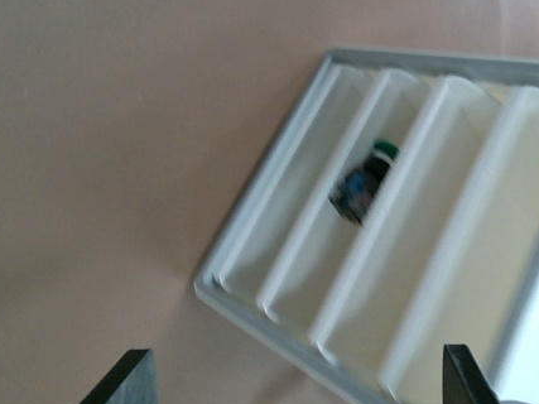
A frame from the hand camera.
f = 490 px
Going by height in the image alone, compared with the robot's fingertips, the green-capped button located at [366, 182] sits higher.
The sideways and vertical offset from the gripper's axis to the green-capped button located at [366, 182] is 4.1 centimeters to the right and 2.9 centimeters up.
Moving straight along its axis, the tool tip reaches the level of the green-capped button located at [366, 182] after 28.8 centimeters.
